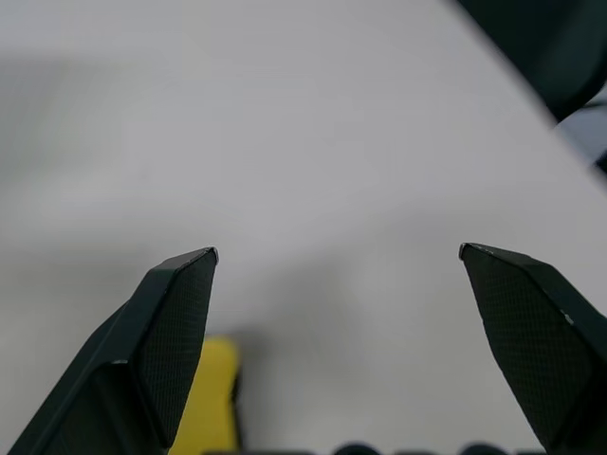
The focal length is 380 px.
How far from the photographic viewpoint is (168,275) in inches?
2.98

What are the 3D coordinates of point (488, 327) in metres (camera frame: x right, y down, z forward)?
(0.047, 0.025, 0.091)

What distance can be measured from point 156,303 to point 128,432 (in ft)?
0.071

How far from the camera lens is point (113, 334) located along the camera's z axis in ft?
0.206

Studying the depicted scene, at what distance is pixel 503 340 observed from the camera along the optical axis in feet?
0.272

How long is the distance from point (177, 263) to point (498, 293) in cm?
7.3

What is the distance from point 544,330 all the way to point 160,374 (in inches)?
2.77

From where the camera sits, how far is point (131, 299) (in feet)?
0.233

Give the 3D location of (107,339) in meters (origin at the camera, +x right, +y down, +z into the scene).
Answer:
(-0.032, 0.019, 0.062)

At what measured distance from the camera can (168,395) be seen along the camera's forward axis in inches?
2.71

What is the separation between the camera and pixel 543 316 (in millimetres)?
69

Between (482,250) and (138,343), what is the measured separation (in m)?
0.082

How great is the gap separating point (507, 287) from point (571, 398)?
0.079 feet

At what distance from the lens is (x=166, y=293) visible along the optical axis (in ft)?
0.230

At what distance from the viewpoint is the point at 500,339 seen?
0.085m

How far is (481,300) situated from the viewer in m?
0.095

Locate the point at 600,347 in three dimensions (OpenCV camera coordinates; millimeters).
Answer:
(49, 19, 60)

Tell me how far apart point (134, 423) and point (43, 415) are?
0.014m
